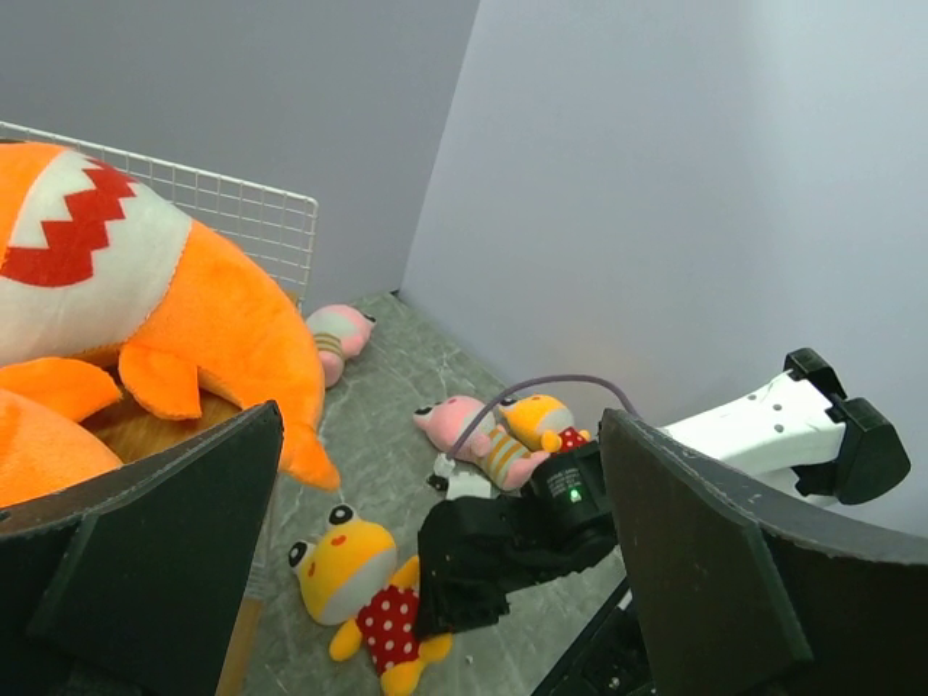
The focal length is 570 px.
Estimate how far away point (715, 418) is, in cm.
46.0
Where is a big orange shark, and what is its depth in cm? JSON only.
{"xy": [113, 279], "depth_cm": 23.3}
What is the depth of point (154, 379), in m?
0.247
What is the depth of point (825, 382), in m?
0.478
